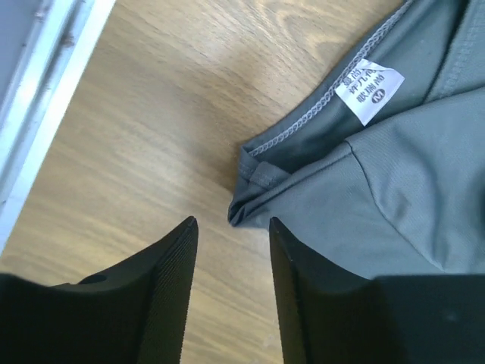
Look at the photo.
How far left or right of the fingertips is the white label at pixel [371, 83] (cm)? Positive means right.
7.4

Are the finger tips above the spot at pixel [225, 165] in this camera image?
nope

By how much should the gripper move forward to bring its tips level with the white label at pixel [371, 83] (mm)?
61

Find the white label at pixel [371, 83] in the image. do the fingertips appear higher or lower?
lower

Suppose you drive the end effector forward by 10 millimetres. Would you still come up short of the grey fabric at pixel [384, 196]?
yep

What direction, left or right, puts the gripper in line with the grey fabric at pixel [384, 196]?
right

